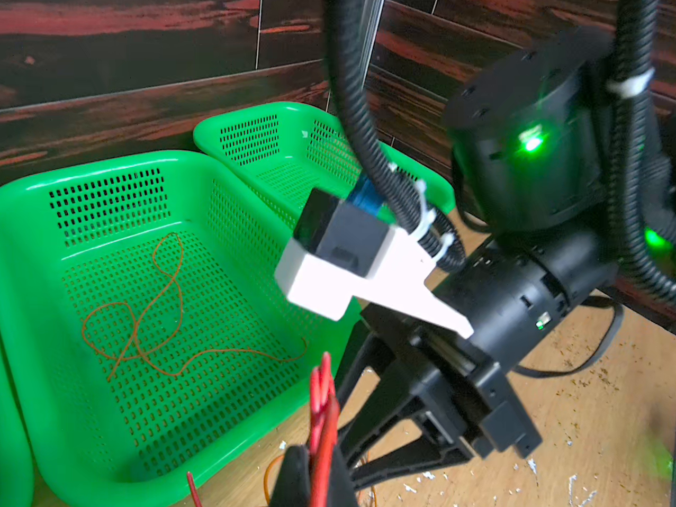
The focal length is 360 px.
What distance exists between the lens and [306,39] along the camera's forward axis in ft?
2.157

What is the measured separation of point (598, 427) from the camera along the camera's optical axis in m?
0.438

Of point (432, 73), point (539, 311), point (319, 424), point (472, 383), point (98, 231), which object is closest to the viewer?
point (319, 424)

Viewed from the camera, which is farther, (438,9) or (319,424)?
(438,9)

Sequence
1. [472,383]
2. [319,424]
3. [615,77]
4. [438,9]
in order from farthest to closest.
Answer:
[438,9]
[472,383]
[615,77]
[319,424]

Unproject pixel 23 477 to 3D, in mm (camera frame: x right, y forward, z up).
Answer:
(-186, 193, -123)

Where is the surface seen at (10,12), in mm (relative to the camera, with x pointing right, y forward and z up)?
(-321, 331, 220)

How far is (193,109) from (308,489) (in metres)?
0.578

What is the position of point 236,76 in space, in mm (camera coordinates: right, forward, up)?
(-166, 576, 269)

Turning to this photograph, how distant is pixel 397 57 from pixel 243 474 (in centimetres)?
74.1

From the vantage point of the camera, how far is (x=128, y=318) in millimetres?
383

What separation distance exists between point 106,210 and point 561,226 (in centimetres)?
48.0

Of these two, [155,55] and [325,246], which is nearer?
[325,246]

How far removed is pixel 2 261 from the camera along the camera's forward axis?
0.296 metres

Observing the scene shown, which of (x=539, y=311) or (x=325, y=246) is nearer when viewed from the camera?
(x=325, y=246)

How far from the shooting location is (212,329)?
0.398 m

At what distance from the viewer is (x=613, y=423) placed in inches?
17.57

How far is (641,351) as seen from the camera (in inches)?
21.65

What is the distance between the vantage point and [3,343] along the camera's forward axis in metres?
0.245

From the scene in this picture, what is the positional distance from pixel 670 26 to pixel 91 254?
802 millimetres

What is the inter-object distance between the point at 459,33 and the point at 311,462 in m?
0.745

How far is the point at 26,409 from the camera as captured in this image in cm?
21.7

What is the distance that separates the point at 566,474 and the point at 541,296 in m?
0.318
